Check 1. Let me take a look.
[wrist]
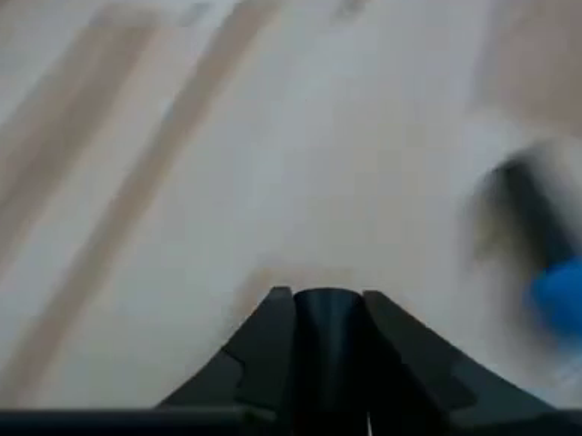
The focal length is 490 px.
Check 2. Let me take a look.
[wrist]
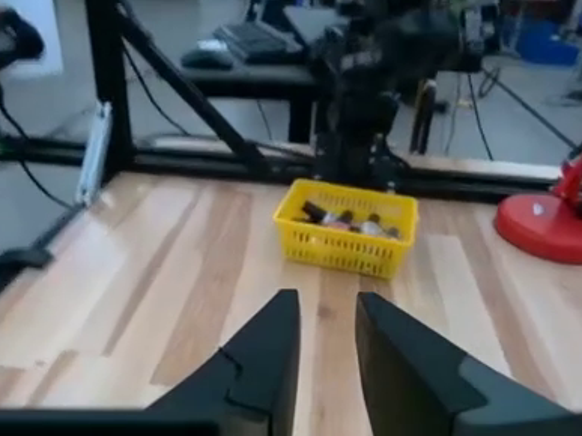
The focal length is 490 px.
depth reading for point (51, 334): 442 millimetres.
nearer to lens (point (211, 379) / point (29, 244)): Point (211, 379).
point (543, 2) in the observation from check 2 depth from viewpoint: 4700 millimetres.
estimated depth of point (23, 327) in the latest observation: 447 millimetres.
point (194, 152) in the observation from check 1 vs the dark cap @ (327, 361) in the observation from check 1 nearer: The dark cap @ (327, 361) in the observation from check 1.
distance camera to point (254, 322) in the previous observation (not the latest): 86 millimetres.
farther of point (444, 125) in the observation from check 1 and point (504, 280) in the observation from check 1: Point (444, 125) in the observation from check 1.
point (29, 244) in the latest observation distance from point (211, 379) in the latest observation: 576 millimetres.
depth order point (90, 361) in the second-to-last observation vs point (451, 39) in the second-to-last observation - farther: Point (451, 39) in the second-to-last observation.
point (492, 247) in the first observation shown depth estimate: 137 millimetres.
